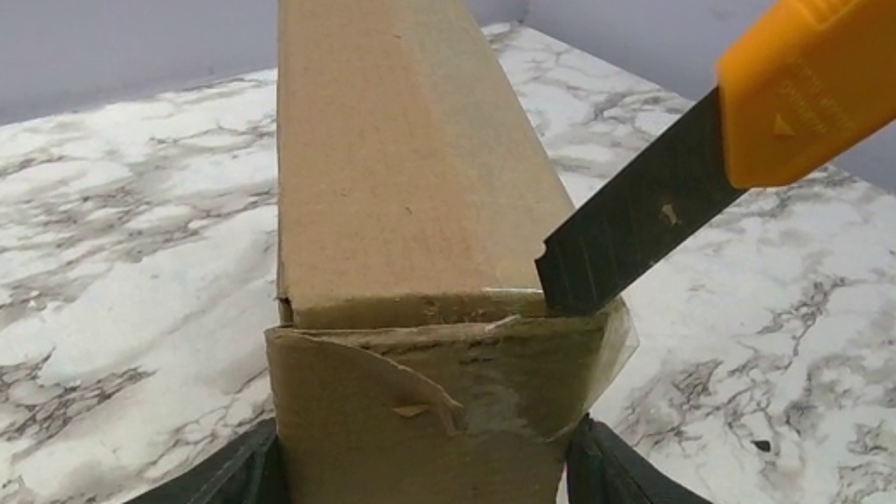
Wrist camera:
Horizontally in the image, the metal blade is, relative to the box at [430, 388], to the right.
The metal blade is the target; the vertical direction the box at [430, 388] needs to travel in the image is up.
